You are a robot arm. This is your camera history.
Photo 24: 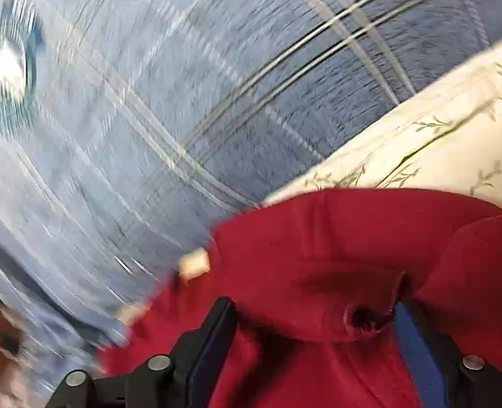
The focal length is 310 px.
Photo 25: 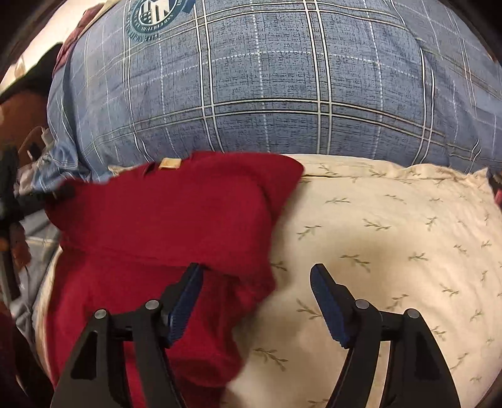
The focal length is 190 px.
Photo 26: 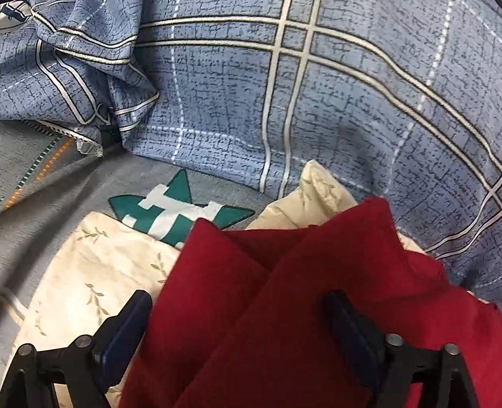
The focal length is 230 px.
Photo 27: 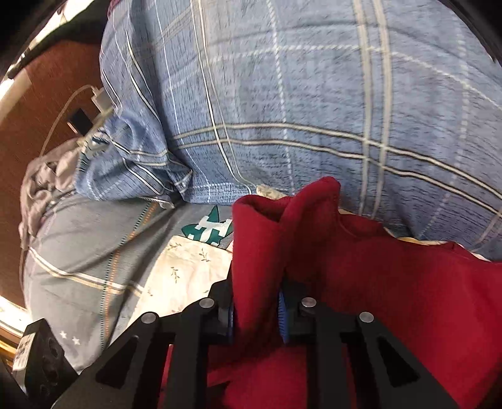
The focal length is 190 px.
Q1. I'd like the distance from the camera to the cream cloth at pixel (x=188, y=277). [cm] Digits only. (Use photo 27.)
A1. 20.7

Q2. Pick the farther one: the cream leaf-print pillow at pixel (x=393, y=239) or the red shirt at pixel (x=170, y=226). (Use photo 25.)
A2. red shirt

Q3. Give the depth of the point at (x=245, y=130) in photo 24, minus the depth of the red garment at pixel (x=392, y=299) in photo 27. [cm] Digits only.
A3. 9.0

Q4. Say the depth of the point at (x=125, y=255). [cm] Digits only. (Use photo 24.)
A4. 27.4

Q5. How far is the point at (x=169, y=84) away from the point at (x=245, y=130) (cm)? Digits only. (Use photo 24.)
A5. 5.8

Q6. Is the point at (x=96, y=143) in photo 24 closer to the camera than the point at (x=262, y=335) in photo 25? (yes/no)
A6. No.

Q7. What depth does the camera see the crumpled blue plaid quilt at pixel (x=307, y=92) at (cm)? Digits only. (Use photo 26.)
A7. 10.7

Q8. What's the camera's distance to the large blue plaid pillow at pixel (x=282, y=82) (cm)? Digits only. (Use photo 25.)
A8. 19.8

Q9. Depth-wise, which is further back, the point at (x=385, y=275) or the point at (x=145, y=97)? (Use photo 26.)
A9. point at (x=145, y=97)

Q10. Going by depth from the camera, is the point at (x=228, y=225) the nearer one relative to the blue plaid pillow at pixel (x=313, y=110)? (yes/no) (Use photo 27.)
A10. No.

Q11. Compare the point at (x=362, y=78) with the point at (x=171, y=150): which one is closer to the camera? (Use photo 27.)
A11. point at (x=362, y=78)

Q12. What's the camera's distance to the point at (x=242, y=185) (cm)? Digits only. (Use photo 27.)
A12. 23.6

